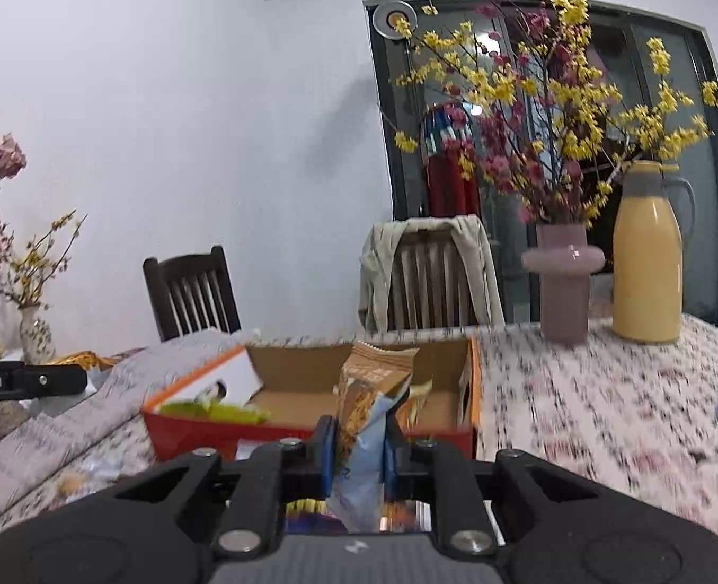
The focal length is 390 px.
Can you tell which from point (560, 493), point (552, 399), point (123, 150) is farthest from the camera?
point (123, 150)

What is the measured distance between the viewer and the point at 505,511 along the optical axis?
72 mm

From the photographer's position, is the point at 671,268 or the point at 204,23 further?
the point at 204,23

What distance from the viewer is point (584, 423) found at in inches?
13.95

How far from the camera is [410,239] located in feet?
5.03

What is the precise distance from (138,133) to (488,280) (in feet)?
4.32

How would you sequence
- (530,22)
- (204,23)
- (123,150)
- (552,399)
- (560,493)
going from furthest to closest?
(204,23) > (123,150) > (530,22) > (552,399) > (560,493)

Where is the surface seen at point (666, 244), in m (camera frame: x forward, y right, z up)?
(0.509, 0.513, 0.094)

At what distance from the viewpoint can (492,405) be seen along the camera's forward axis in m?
0.43

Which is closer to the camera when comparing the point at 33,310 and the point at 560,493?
the point at 560,493

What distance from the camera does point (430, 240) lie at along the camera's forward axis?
151.6 cm

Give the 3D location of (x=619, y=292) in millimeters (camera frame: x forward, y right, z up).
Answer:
(593, 463, 11)

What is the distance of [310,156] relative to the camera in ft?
6.55

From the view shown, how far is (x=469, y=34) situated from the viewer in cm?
62.8

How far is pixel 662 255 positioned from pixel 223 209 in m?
1.44

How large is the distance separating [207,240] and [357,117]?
3.765ft

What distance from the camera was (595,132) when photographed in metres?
0.46

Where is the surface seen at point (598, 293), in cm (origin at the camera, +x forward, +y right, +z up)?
(316.0, 220.5, 3.5)

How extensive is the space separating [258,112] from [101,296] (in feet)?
4.41

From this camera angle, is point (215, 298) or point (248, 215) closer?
point (215, 298)

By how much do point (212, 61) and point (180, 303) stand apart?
42.26 inches

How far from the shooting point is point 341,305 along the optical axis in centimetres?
209.4

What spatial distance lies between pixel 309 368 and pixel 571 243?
0.46 metres
